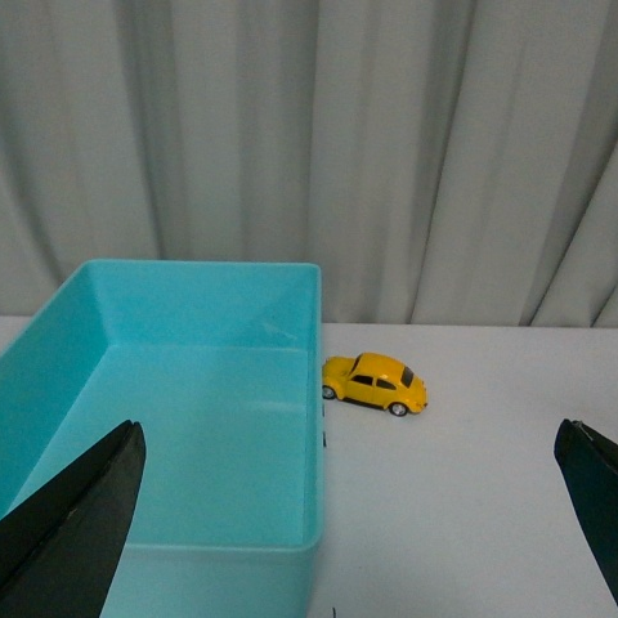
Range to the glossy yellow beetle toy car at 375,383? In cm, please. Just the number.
47
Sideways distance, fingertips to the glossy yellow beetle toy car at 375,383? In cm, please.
right: 6
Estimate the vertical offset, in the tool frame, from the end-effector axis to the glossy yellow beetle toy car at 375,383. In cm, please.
down: 22
